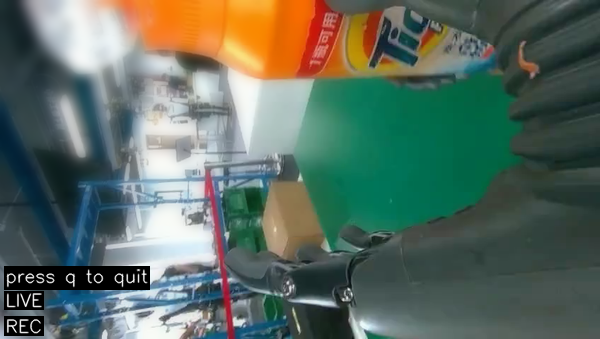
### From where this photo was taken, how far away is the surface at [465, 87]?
~16.5 inches

